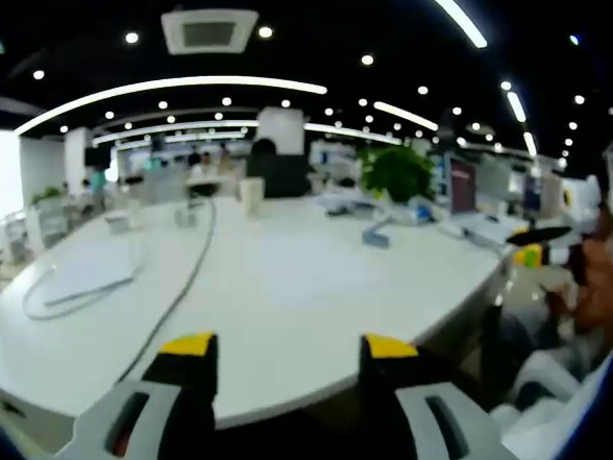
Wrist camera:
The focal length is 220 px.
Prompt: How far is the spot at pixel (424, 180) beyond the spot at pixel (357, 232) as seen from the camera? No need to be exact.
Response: 4 in

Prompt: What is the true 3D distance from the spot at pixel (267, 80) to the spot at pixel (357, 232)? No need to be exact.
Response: 174 in

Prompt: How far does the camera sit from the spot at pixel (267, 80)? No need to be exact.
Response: 146 in

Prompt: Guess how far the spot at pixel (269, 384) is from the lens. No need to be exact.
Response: 6 in

